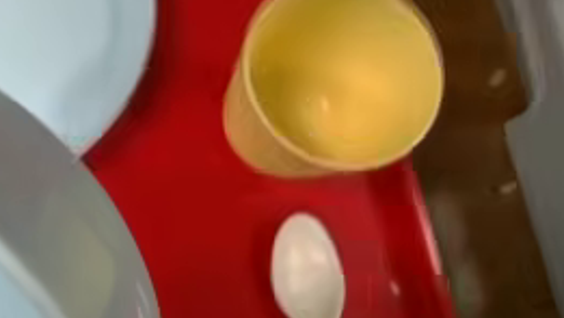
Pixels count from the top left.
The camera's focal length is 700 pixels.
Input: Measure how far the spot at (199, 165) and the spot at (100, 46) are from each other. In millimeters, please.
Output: Just about 73 mm.
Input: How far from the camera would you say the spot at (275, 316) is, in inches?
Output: Its depth is about 12.9 in.
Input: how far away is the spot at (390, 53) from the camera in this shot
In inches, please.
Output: I'd say 11.3 in.
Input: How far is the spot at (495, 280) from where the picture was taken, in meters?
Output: That's 0.367 m.
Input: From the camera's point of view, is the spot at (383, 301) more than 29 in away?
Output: No.
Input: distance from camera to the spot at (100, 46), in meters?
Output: 0.323 m.
